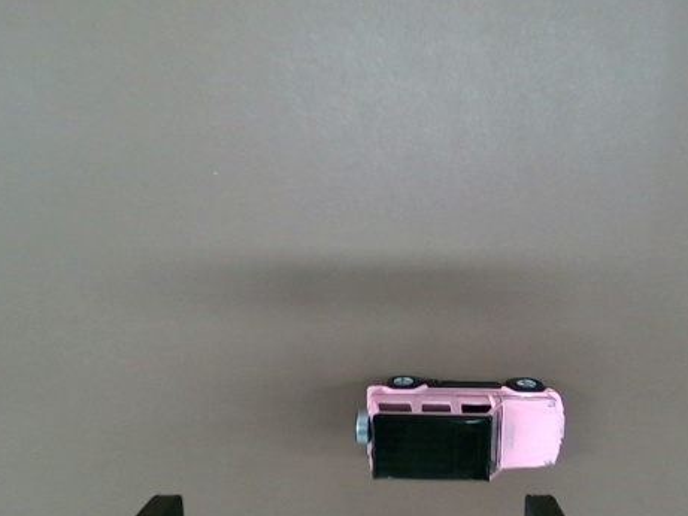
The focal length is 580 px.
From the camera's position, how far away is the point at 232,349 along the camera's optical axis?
0.38m

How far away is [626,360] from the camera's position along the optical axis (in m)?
0.35

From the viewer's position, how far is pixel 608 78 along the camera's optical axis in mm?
324

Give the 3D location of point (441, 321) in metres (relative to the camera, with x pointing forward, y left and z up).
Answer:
(0.361, -0.061, -0.040)

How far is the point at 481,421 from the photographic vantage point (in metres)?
0.33

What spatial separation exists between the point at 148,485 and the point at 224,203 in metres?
0.20

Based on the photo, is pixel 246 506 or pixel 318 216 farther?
pixel 246 506

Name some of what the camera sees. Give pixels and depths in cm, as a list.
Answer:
- toy (463, 433): 32.7 cm

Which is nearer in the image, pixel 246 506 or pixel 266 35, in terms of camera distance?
pixel 266 35

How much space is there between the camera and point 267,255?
36.6 cm

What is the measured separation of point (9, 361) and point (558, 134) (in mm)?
381

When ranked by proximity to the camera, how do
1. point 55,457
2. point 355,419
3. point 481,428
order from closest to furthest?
point 481,428 → point 355,419 → point 55,457

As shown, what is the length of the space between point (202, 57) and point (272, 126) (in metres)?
0.06

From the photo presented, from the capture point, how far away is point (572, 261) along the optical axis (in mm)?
345

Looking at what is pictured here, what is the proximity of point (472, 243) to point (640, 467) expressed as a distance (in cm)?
19.1

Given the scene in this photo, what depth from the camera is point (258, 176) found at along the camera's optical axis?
358mm

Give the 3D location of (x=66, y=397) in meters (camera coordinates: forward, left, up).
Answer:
(0.399, 0.186, -0.094)

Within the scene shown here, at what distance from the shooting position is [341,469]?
1.269 feet
